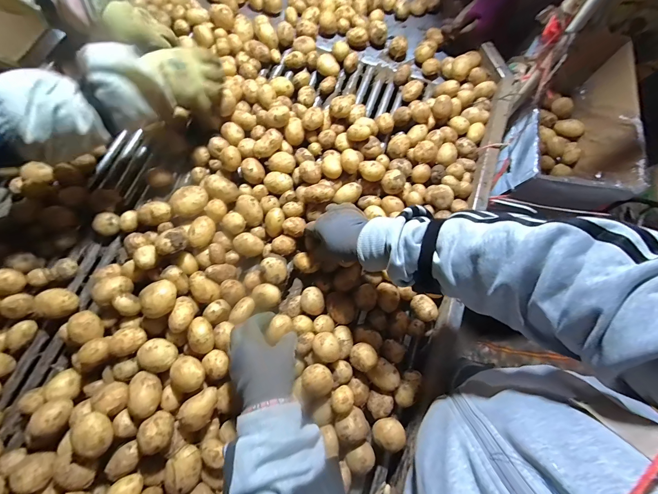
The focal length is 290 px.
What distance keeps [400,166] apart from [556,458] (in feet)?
1.654

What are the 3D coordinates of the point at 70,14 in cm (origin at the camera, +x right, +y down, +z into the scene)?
(-48.7, -43.8, 54.9)

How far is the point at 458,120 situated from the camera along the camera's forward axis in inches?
25.26

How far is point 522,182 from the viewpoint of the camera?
0.651 meters

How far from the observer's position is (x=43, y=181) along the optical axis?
1.874ft

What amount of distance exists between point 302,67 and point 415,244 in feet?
1.929

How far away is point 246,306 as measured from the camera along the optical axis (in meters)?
0.524

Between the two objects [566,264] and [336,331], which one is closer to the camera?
[566,264]

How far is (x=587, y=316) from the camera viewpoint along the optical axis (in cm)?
23.5

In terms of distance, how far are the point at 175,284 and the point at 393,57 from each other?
0.720 metres

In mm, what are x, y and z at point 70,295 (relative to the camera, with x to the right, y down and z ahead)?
(-468, 88, 527)

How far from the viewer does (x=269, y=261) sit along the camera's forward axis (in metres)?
0.535

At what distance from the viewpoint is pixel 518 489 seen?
0.712ft

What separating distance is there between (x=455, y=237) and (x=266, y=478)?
12.84 inches

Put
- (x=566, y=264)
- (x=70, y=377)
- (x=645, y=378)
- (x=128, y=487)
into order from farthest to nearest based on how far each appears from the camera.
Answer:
(x=70, y=377) → (x=128, y=487) → (x=566, y=264) → (x=645, y=378)

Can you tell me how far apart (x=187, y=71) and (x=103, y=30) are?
0.242m

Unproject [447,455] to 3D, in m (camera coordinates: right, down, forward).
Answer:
(0.117, 0.207, 0.289)

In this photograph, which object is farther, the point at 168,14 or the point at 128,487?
the point at 168,14

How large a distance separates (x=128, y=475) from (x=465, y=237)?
1.866 ft

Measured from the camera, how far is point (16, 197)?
1.962ft

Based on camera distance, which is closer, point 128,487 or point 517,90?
point 128,487

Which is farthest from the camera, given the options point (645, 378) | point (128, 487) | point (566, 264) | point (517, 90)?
point (517, 90)

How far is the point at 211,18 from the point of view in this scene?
71.4 centimetres
